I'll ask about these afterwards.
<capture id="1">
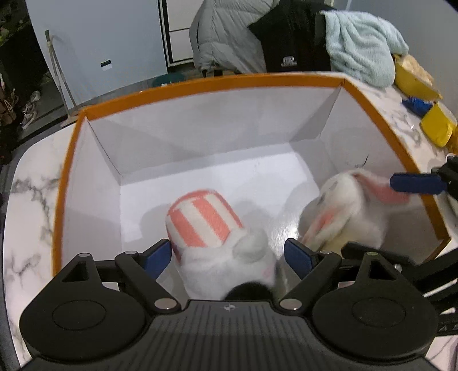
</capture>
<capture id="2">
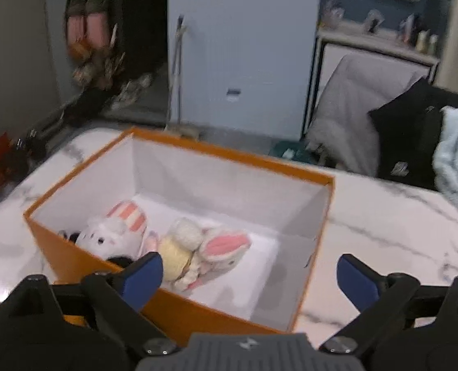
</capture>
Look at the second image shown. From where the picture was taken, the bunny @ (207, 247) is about 32.4 cm away.
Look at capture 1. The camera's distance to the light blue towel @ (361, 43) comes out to 39.2 cm.
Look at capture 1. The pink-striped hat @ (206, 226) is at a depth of 13.2 cm.
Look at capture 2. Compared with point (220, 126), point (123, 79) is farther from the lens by 70.2 cm.
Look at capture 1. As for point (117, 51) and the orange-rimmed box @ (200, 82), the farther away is point (117, 51).
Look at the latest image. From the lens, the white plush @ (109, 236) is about 33.0 cm away.
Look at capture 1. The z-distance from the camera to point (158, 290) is 6.7 cm.
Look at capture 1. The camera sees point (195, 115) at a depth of 21.5 cm.
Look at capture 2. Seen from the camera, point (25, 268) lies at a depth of 36.1 cm.
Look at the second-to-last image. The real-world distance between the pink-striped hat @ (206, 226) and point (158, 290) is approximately 6.8 cm.
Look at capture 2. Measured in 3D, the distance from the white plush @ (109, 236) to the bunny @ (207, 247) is 11.5 cm.
